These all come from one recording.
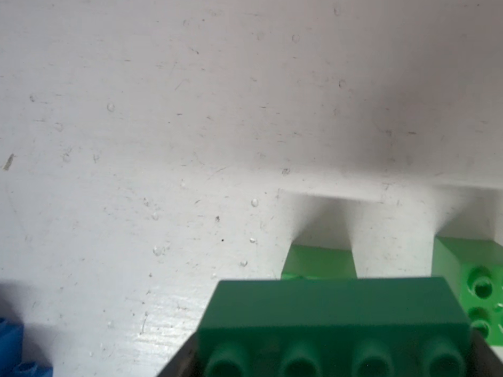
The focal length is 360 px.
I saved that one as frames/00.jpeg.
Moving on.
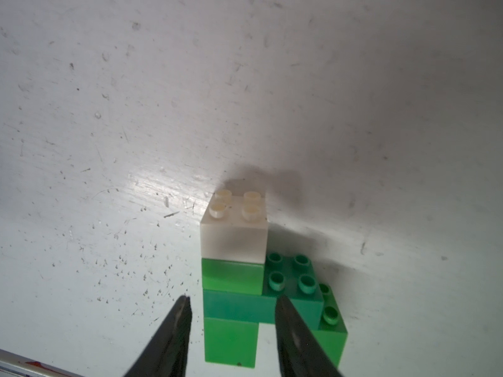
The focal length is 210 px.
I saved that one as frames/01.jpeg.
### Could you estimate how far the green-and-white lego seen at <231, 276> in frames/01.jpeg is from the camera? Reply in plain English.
It's 10.8 cm away.

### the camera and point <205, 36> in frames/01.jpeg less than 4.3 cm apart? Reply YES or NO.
NO

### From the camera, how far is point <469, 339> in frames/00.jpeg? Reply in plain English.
The camera is 7.8 cm from point <469, 339> in frames/00.jpeg.

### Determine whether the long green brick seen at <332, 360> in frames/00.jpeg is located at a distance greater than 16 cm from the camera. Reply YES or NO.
NO

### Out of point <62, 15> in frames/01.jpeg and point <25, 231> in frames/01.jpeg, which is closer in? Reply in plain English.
It's point <62, 15> in frames/01.jpeg.

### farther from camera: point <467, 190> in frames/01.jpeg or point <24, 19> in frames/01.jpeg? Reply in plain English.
Looks like point <467, 190> in frames/01.jpeg.

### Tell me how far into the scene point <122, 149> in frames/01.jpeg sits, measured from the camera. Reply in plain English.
Roughly 11.6 cm from the viewpoint.

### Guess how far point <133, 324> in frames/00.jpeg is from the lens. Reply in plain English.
The camera is 20.8 cm from point <133, 324> in frames/00.jpeg.

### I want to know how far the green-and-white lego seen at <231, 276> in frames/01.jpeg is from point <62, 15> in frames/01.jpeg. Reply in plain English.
Estimated: 14.4 cm.

